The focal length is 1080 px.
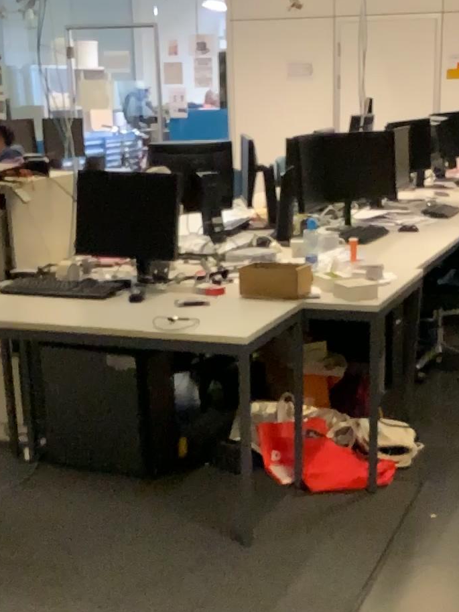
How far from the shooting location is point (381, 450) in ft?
13.5

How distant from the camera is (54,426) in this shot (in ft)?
14.3

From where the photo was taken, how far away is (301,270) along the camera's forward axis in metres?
4.24

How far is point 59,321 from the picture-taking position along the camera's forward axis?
12.4 feet

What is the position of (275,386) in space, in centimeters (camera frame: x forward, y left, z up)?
(412, -18, -31)

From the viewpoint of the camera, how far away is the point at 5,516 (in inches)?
152

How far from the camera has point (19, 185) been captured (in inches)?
184

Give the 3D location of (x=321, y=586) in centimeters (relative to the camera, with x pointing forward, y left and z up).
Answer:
(326, -28, -87)

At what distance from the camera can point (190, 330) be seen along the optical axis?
12.1 ft

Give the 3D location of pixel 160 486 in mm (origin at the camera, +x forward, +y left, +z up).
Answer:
(4123, 266, -695)

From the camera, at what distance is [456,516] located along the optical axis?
3774 mm

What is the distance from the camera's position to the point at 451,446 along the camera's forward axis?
4504 mm
